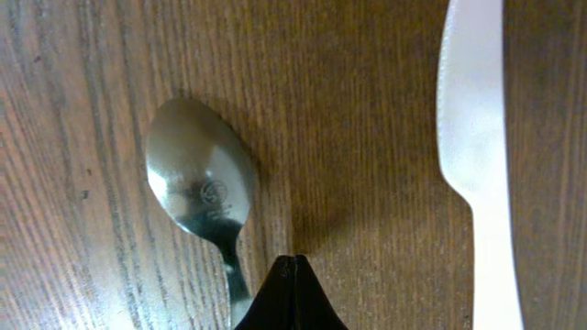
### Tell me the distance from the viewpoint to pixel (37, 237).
9.3cm

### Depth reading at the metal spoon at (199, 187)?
9.1cm

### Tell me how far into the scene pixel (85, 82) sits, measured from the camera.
8.5cm

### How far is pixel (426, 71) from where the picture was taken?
9.5cm

